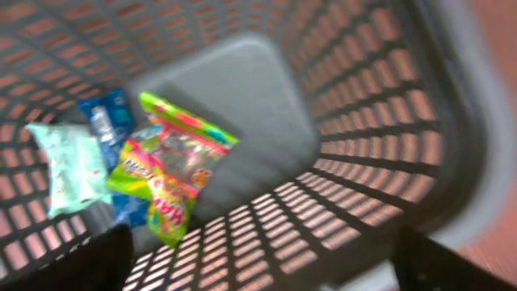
[request] Is the blue packet at (x=109, y=121) to your left, gripper-wise? (Y/N)
[reply] Y.
[request] Would the hand remain short of the blue packet at (x=109, y=121) following a 0.1 m forward move along its axis? (Y/N)
[reply] Y.
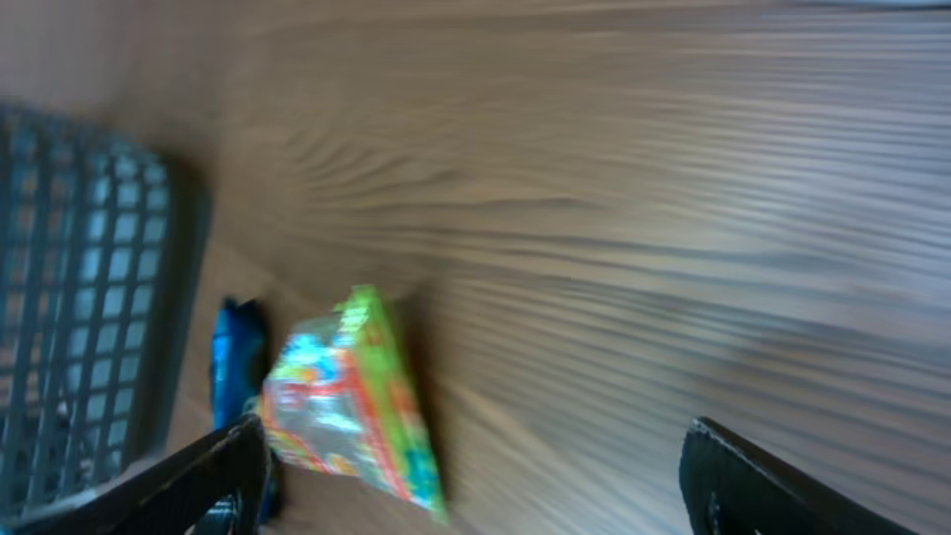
[request] Is the green Haribo bag at (x=358, y=409) to your left, gripper-wise? (Y/N)
[reply] Y.
[request] Would the hand remain short of the blue wrapped bar at (x=235, y=364) following a 0.1 m forward move along its axis? (Y/N)
[reply] Y.
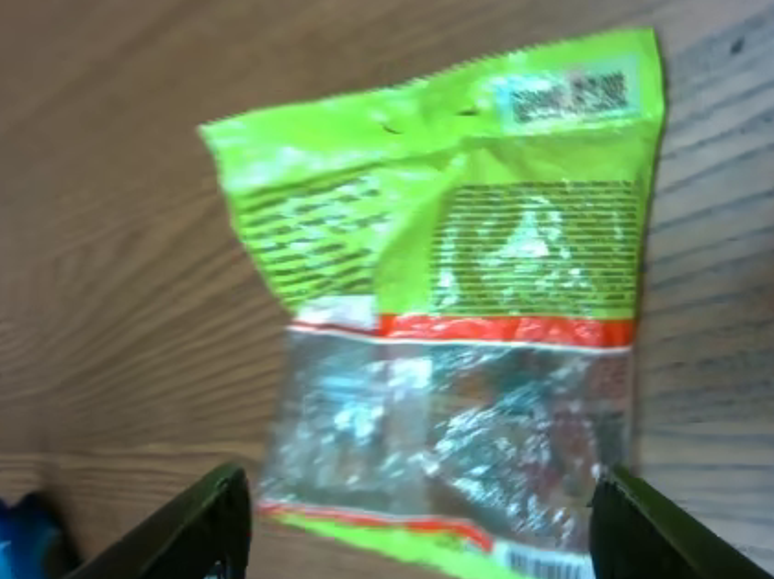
[request] Is the packet at (x=460, y=298) to your left, gripper-wise? (Y/N)
[reply] N.
[request] Would the hand remain short of the packet at (x=460, y=298) following a 0.2 m forward move along its axis? (Y/N)
[reply] N.
